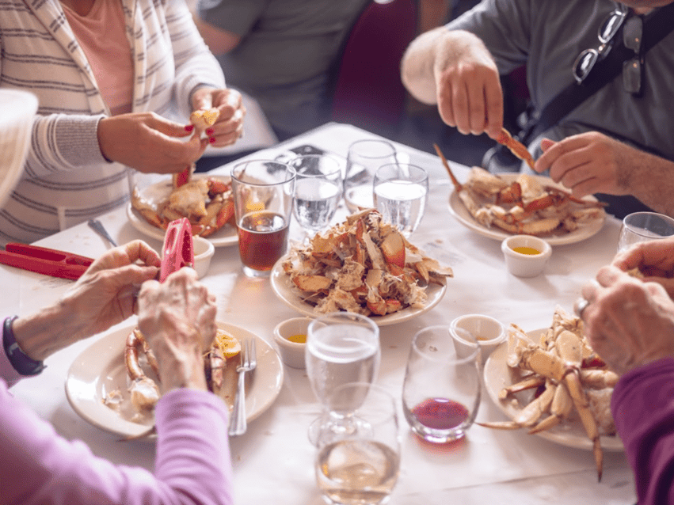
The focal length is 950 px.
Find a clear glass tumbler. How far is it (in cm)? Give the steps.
Position in the image: (442, 384)
Edge pixels: (437, 442), (447, 325)
Size in the image = √((447 - 437)² + (442 - 325)²) = 117 px
True size ≈ 12.7 cm
Depth = focal length × true size / size in the image = 950 × 12.7 / 117 = 103.1 cm
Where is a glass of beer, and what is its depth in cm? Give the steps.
Position in the image: (262, 212)
Edge pixels: (260, 276), (264, 160)
Size in the image = √((264 - 260)² + (276 - 160)²) = 116 px
True size ≈ 16.7 cm
Depth = focal length × true size / size in the image = 950 × 16.7 / 116 = 136.8 cm
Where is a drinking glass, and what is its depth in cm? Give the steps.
Position in the image: (340, 358)
Edge pixels: (315, 441), (353, 314)
Size in the image = √((353 - 315)² + (441 - 314)²) = 133 px
True size ≈ 14.1 cm
Depth = focal length × true size / size in the image = 950 × 14.1 / 133 = 100.7 cm
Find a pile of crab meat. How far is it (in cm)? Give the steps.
Position in the image: (559, 381)
Edge pixels: (513, 324), (600, 477)
Size in the image = √((600 - 513)² + (477 - 324)²) = 176 px
True size ≈ 20.1 cm
Depth = focal length × true size / size in the image = 950 × 20.1 / 176 = 108.5 cm
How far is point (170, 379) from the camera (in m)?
0.960
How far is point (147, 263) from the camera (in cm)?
116.3
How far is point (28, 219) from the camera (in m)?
1.657
